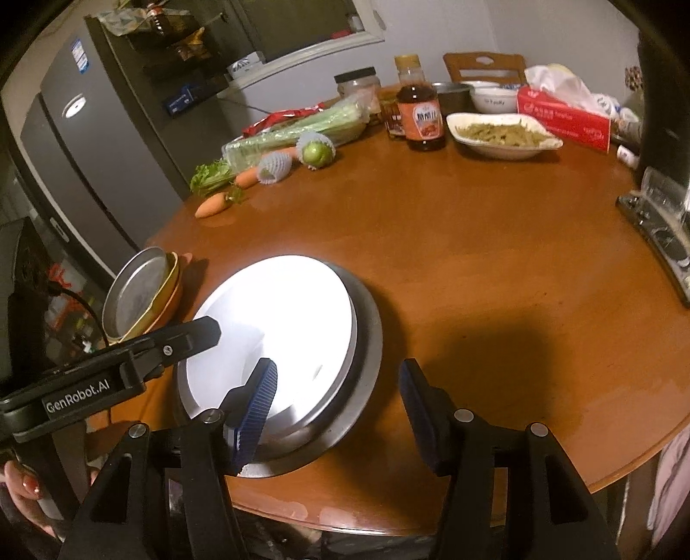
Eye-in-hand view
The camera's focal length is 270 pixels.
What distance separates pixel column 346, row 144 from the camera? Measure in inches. It's 17.7 in away.
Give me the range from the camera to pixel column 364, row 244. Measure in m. I'd estimate 0.245 m.
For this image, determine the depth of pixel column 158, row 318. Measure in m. It's roughly 0.234 m from the lens.
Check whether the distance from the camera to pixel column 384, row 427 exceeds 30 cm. No
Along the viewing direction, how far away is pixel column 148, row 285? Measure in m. Its depth is about 0.285 m.
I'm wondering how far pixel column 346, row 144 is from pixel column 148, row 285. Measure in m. Roughly 0.416 m.
